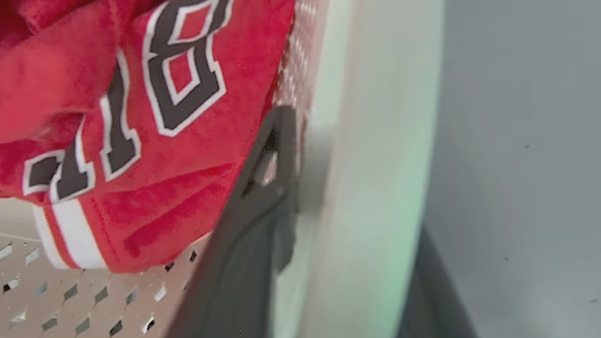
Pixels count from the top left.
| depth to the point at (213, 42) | 0.156 m |
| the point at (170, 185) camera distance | 0.183 m |
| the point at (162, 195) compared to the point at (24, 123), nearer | the point at (24, 123) |
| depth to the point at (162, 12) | 0.149 m |
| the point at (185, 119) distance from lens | 0.165 m |
